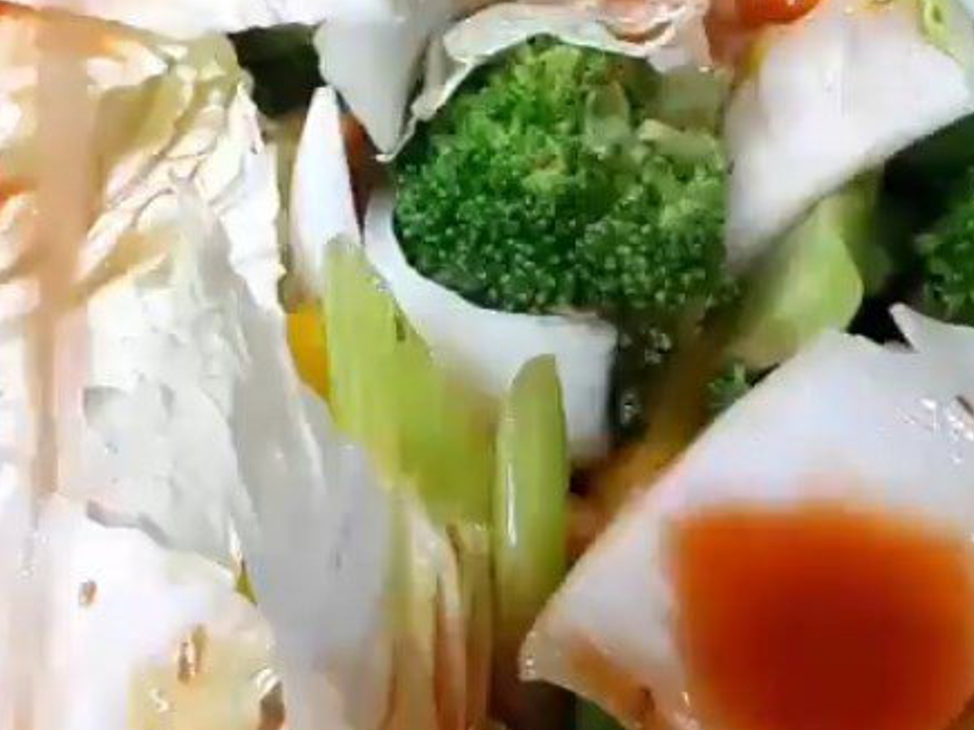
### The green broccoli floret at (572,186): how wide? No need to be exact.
3 centimetres

